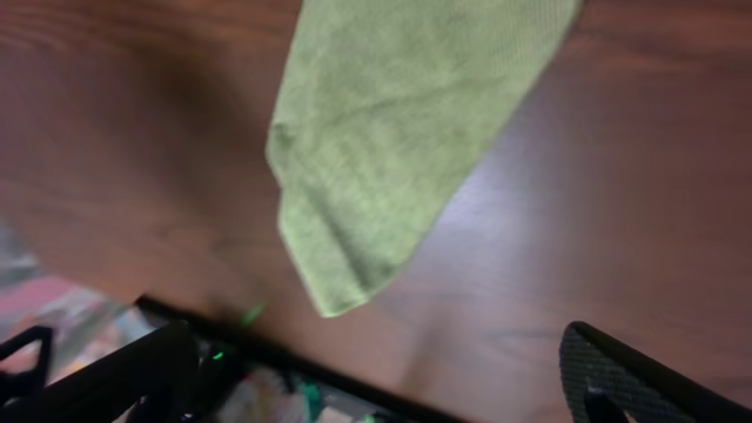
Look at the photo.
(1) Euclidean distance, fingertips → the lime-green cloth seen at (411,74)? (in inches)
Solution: Roughly 6.1 in.
